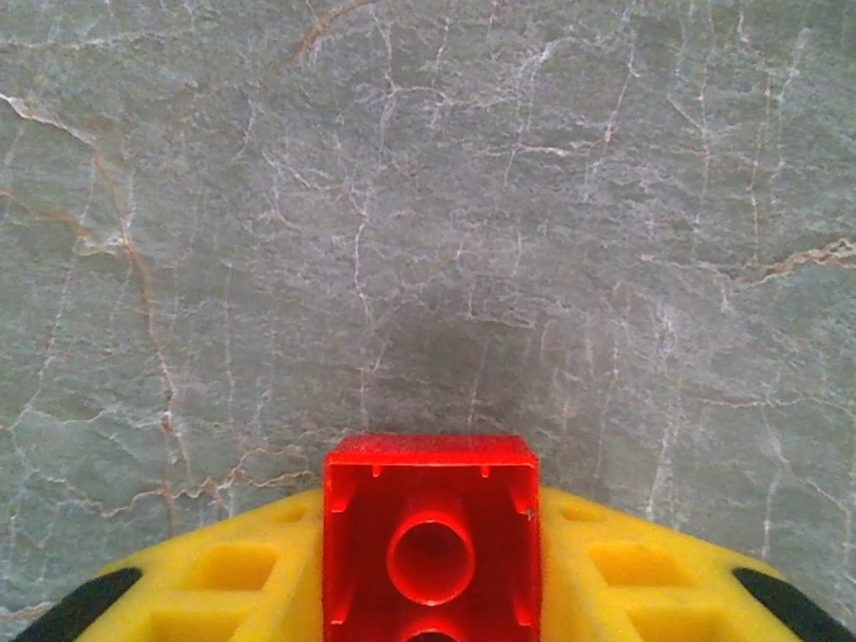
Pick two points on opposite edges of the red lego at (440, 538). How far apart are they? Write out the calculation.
Physical size ≈ 3.1 cm
Edges: (324, 538), (538, 538)
Size in pixels = 538 - 324 = 214 px
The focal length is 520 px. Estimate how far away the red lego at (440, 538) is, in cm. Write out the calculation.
Depth = focal length · physical size / size in pixels = 520 · 3.1 / 214 = 7.5 cm
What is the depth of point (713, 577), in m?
0.062
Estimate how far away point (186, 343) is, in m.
0.102
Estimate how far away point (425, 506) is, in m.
0.076
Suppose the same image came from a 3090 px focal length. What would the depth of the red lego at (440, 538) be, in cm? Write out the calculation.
Depth = focal length · physical size / size in pixels = 3090 · 3.1 / 214 = 44.8 cm
